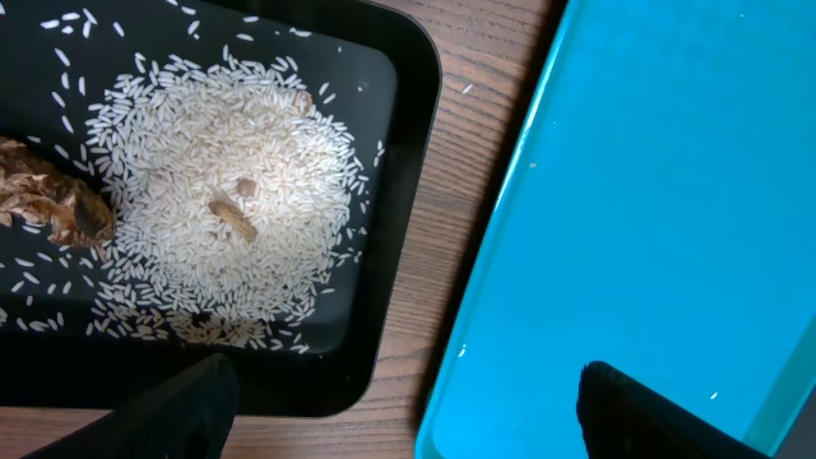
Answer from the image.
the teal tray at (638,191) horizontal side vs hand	Right
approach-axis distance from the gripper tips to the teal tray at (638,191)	16.6 centimeters
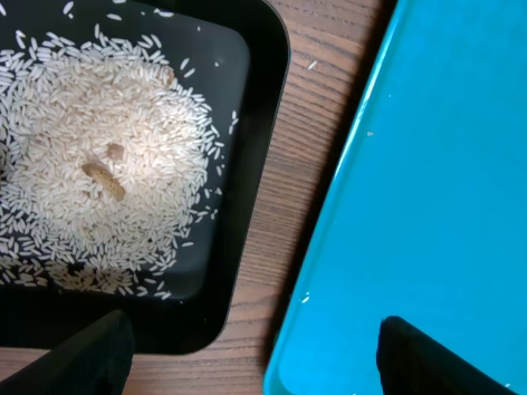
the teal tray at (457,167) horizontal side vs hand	Right
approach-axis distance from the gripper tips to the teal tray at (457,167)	16.4 centimeters
